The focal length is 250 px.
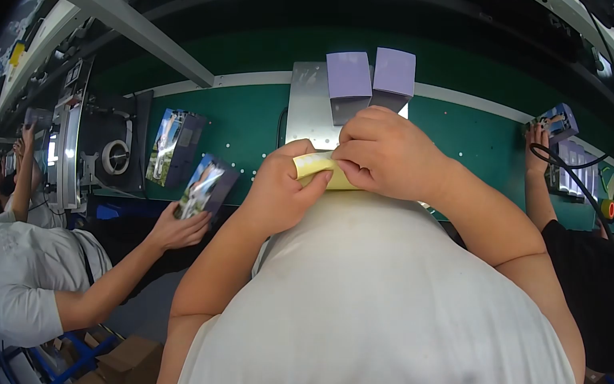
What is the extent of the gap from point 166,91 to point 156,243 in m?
0.48

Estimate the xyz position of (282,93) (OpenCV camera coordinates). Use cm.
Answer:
(-7.3, -27.3, 64.6)

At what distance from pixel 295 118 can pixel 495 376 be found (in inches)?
22.08

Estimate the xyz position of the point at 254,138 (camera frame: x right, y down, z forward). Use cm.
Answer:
(-14.1, -14.3, 64.3)

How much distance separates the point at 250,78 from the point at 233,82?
52 millimetres

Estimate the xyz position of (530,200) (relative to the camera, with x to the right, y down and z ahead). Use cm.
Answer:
(54.4, 0.8, 41.9)

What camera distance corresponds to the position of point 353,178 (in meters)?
0.27

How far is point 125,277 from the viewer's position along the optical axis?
1.371ft

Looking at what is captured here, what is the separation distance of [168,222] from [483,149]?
0.83 metres

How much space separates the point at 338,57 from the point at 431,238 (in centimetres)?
29.0

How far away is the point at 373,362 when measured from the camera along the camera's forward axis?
147 mm

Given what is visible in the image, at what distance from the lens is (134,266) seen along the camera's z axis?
0.43 meters

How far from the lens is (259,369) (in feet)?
0.51

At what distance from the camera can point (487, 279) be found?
0.614 feet

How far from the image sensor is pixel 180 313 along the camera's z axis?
29.7 cm

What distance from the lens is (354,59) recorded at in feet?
1.09

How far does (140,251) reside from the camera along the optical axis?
451mm
